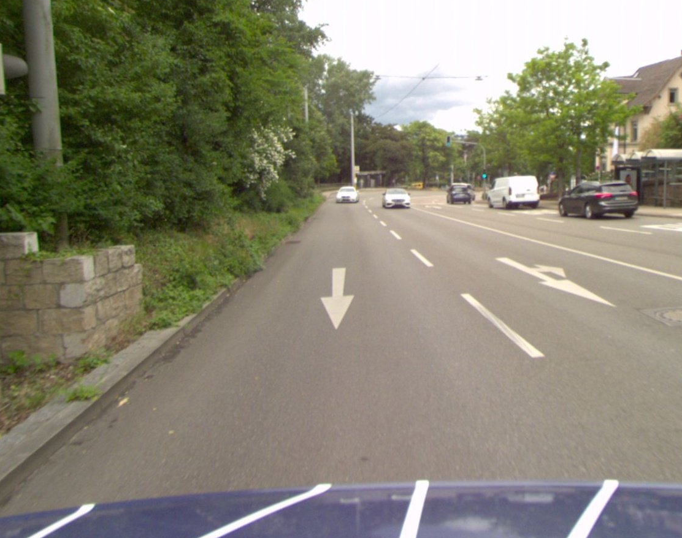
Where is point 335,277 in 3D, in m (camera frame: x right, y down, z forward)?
(-0.01, 0.13, 11.16)

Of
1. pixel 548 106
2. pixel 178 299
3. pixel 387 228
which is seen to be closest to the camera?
pixel 178 299

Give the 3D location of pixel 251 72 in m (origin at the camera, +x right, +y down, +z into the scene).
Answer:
(-2.11, -4.86, 13.80)

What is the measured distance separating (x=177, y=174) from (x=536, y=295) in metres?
7.20

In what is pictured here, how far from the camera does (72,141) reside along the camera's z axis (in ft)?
25.0

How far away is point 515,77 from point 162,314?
99.1 ft

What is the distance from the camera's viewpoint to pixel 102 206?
7.08 meters

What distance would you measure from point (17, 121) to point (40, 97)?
1.26ft

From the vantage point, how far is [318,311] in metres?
8.21

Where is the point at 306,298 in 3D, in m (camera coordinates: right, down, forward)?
(-0.45, 0.44, 9.27)

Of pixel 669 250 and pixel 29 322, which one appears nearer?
pixel 29 322

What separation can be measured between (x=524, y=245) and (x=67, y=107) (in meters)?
11.1

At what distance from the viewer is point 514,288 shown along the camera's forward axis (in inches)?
348

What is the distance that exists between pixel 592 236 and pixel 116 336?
13.3 meters

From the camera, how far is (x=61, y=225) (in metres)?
6.49

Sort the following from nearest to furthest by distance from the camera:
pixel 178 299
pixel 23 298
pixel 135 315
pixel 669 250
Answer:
pixel 23 298, pixel 135 315, pixel 178 299, pixel 669 250

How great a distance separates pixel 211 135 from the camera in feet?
36.2

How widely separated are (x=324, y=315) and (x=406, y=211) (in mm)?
26946

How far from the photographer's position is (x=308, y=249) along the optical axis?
16318 mm

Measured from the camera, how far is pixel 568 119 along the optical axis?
29.5 m

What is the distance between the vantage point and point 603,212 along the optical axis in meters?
19.2

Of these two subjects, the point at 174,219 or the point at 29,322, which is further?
the point at 174,219

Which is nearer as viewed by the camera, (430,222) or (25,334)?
(25,334)
